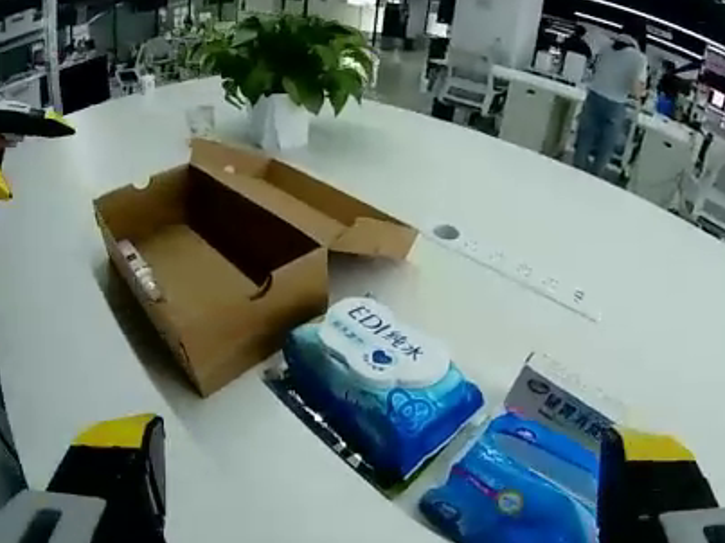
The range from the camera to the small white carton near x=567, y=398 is 255mm.
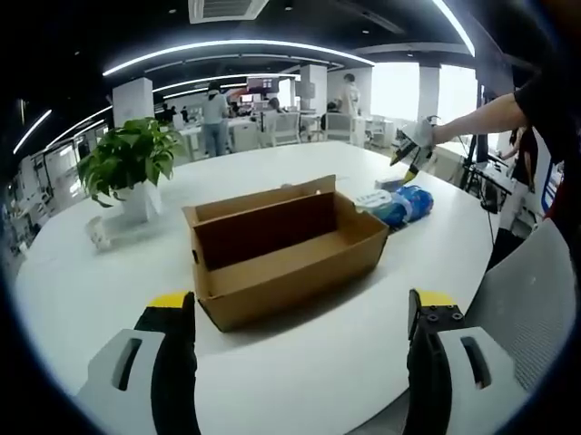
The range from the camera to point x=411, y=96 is 3878mm.
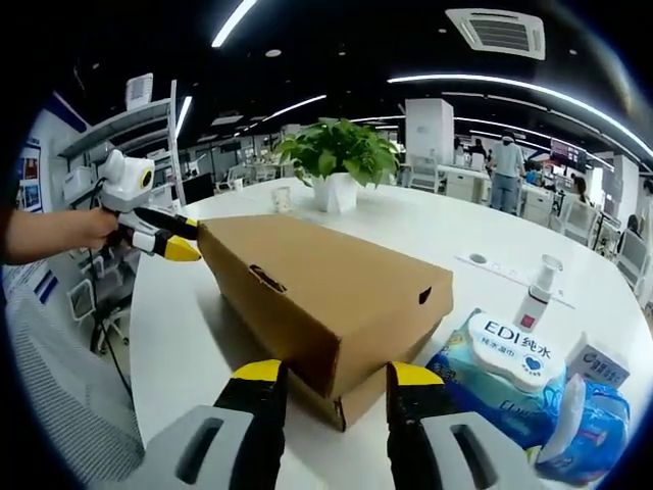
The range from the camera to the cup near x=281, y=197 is 695mm.
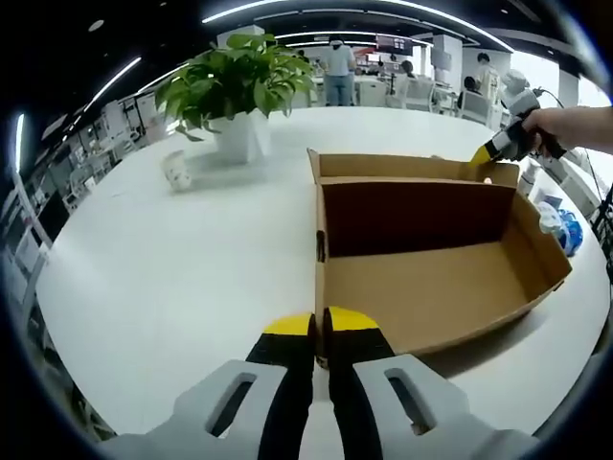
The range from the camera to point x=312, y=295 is 207mm.
